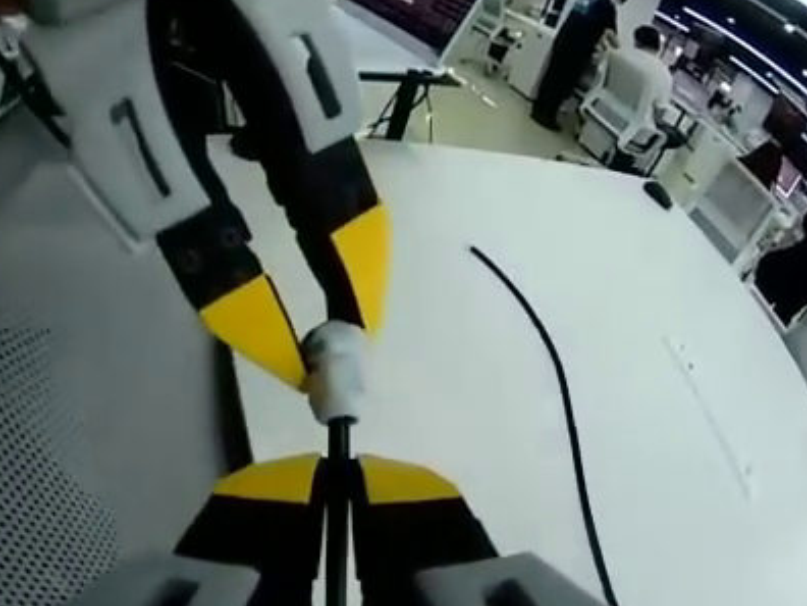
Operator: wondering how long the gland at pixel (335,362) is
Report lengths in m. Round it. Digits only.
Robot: 0.03
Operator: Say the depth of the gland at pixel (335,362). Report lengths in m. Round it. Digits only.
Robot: 0.12
